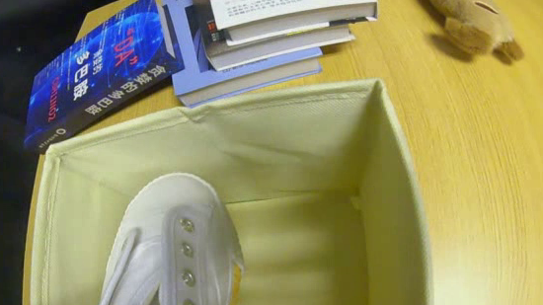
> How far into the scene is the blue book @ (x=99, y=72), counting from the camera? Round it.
~14 inches
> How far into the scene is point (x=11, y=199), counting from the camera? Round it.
~24 inches
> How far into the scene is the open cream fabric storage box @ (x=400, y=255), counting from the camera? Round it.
~6 inches
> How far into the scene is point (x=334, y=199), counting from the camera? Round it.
~11 inches
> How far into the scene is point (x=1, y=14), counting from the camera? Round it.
~19 inches
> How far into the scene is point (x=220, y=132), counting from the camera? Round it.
~7 inches
